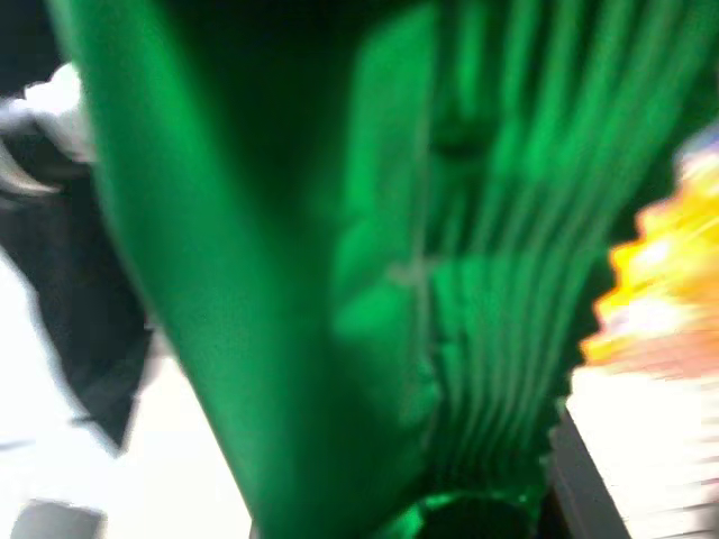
Question: Could you tell me how far apart the point at (456, 186) and the point at (227, 428) really are? Roughly is fine. Reply in plain English.
Answer: Taking depth into account, the point at (456, 186) and the point at (227, 428) are 5 centimeters apart.

Question: depth from camera for the green foil located at (371, 292)
Roughly is fine. Reply in plain English.
Answer: The distance from the camera to the green foil located at (371, 292) comes out to 7 centimeters.

Question: What's the spatial distance between the point at (106, 135) and the point at (507, 165)? Roughly is fine. Reply in plain English.
Answer: The distance from the point at (106, 135) to the point at (507, 165) is 6 centimeters.

Question: Judge whether the point at (456, 186) lies more than 3 centimeters away from the camera. Write 1 for yes and 0 for no.
Answer: 1

Question: Give the depth of the point at (507, 165) relative to the camera. Roughly is fine. Reply in plain English.
Answer: By my estimate, the point at (507, 165) is 7 centimeters from the camera.

Question: So how far away from us is the point at (652, 82) in this picture? Roughly is fine. Reply in plain English.
Answer: Relative to the camera, the point at (652, 82) sits at a depth of 7 centimeters.

Question: What distance separates the point at (519, 398) from the camera? Roughly is fine. Reply in plain English.
Answer: Measured from the camera, the point at (519, 398) is 7 centimeters away.

Question: In the actual world, the green foil located at (371, 292) is how far from the point at (652, 82)? Roughly is fine. Reply in plain English.
Answer: The vector from the green foil located at (371, 292) to the point at (652, 82) has a length of 6 centimeters.

